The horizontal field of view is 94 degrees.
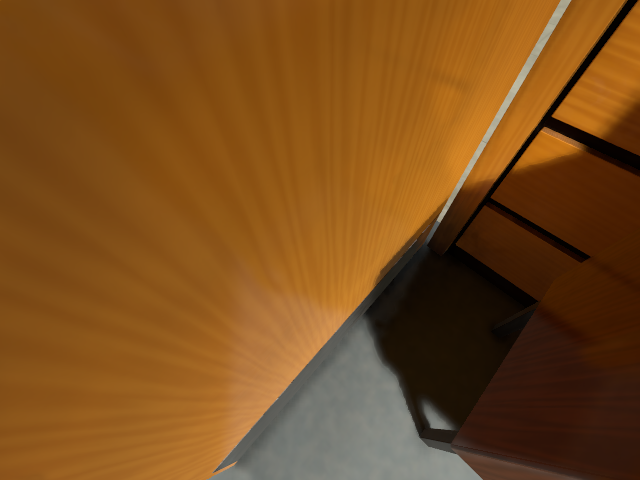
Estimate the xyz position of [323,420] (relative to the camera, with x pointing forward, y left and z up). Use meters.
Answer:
(0.923, -0.011, -0.563)

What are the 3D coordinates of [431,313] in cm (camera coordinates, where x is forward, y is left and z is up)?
(109.2, -41.1, -27.1)

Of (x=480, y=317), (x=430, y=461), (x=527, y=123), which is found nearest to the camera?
(x=527, y=123)

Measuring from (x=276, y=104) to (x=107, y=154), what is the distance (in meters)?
0.084

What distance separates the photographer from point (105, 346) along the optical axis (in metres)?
0.169

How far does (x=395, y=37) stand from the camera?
0.673 ft

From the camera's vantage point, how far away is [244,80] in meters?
0.135

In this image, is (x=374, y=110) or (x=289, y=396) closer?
(x=374, y=110)

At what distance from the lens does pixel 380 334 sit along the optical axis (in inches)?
41.55

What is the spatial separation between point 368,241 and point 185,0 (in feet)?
1.379

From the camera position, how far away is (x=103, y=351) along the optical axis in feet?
0.558

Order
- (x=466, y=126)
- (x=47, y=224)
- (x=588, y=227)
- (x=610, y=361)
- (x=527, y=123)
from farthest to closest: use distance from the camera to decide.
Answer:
(x=588, y=227) → (x=527, y=123) → (x=466, y=126) → (x=610, y=361) → (x=47, y=224)

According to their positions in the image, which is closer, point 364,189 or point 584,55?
point 364,189

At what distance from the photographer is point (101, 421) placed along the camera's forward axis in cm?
21.1

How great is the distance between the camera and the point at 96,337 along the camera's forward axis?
0.524ft

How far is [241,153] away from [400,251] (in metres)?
0.746

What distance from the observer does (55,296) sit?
0.128 m

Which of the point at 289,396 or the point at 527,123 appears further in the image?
the point at 289,396

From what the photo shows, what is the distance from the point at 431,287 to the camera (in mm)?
1144

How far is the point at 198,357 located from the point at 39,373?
0.132 m

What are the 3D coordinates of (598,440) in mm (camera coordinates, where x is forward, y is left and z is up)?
(304, -286, -206)

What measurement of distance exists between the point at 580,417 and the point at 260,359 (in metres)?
0.400

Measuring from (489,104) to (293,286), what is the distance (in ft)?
1.753
